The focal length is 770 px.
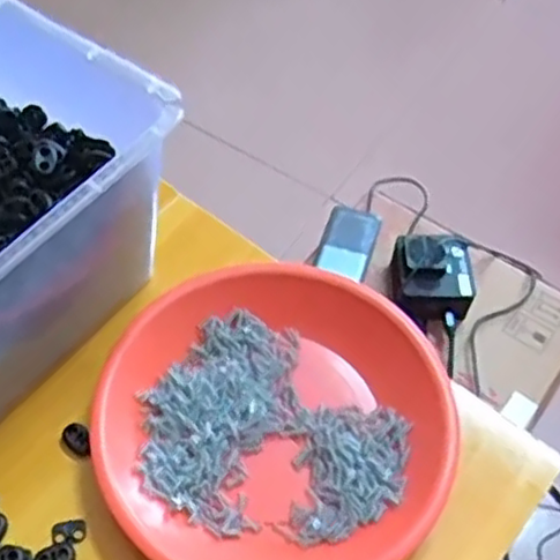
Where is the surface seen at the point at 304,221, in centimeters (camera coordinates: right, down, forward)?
(3.6, -9.3, 122.6)

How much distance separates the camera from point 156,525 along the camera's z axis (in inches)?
15.48

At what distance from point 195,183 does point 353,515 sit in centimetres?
89.2

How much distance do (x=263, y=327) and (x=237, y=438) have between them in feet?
0.242

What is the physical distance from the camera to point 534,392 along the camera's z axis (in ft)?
2.538

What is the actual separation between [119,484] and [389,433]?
15.1 cm

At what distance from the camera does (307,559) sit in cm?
39.3

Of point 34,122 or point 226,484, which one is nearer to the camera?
point 226,484

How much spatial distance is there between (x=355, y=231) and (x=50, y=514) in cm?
46.7

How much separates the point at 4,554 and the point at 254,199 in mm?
892

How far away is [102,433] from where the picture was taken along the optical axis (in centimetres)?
41.6

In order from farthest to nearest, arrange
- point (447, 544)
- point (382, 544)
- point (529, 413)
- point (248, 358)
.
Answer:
point (529, 413) → point (447, 544) → point (248, 358) → point (382, 544)

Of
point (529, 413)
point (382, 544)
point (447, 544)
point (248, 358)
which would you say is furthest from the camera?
point (529, 413)

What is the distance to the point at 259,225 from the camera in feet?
4.105

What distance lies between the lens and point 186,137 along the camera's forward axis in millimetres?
1204

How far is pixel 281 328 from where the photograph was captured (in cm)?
47.1

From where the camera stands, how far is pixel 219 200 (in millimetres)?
1247

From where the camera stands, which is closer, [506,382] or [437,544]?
[437,544]

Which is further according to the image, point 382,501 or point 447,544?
point 447,544

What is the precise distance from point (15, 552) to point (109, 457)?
67mm

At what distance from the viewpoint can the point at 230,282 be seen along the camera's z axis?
18.54 inches

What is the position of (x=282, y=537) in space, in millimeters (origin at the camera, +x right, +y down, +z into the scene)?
(1, 136, 405)

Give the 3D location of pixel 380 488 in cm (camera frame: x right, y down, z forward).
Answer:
(5.2, 11.1, 41.1)
